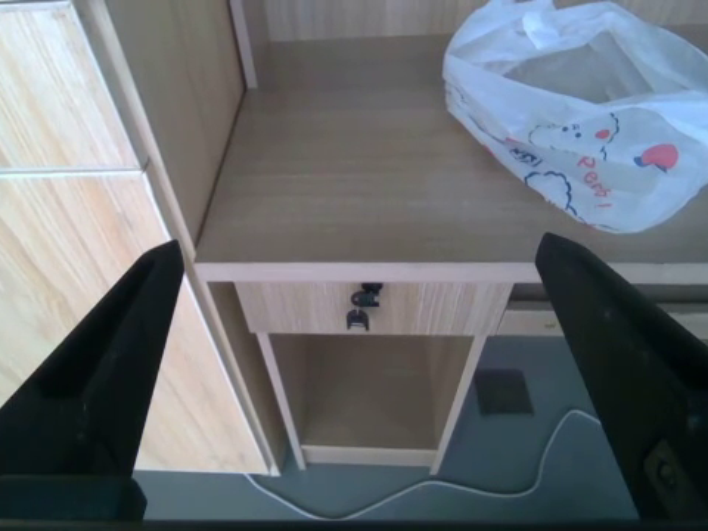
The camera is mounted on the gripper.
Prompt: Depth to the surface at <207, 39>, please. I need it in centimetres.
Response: Somewhere near 49 centimetres.

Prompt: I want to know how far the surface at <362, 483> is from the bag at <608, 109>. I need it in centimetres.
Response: My estimate is 81 centimetres.

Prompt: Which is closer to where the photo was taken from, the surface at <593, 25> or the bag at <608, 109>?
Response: The bag at <608, 109>, by the look of it.

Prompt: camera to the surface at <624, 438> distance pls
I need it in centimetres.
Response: Estimated at 10 centimetres.

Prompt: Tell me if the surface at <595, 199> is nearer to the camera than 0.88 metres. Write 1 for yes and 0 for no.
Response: 1

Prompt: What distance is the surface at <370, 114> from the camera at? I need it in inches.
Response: I'd say 23 inches.

